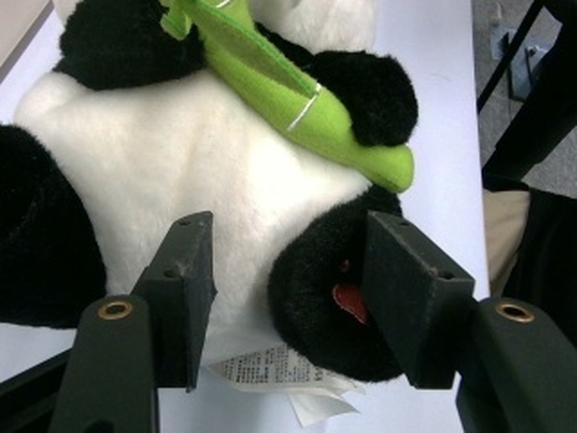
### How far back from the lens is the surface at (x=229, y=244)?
Depth: 4 inches.

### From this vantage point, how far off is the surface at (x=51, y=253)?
About 4 inches from the camera.

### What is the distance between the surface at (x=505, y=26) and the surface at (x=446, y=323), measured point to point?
That's roughly 67 inches.

